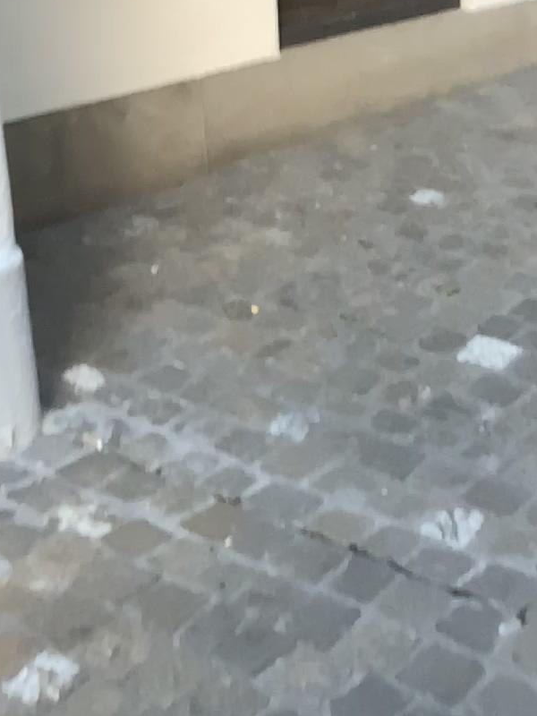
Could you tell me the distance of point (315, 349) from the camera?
292 centimetres

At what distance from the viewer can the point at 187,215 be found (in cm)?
359

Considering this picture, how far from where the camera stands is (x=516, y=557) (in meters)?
2.25

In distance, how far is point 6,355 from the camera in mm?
2548

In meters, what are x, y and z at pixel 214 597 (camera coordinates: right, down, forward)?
(-0.08, 0.36, 2.20)

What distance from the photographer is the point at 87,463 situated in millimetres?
2590

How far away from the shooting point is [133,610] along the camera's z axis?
2.18 metres

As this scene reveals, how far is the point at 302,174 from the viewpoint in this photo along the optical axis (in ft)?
12.5

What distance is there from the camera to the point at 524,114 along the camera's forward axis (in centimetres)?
420

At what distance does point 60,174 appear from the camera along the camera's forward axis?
3.54 metres

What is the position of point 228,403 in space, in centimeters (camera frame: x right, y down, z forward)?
(-8, 8, 276)
